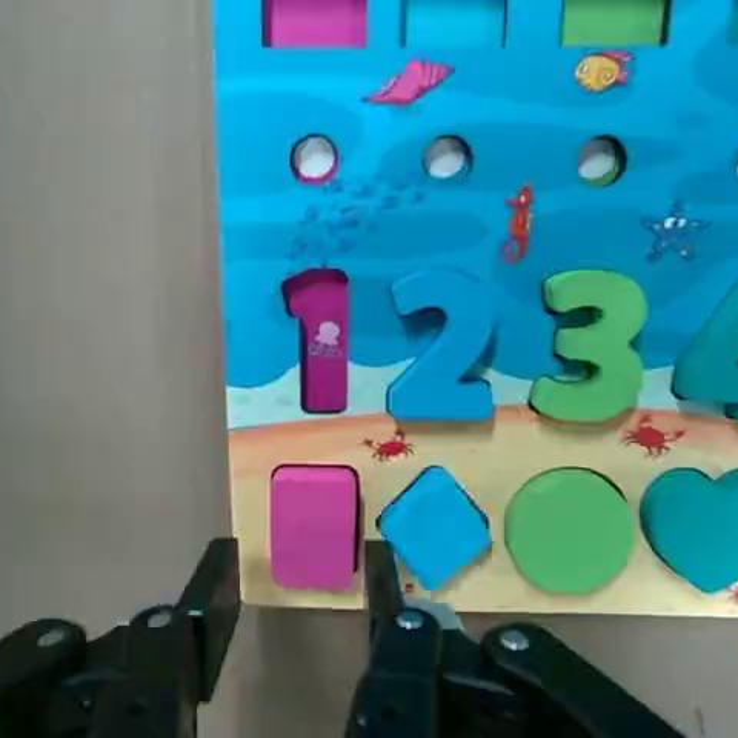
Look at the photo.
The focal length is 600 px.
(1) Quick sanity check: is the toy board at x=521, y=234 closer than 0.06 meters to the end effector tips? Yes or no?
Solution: no
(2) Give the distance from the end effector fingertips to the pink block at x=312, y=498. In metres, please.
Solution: 0.02 meters
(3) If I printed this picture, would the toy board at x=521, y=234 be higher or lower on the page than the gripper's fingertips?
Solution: higher
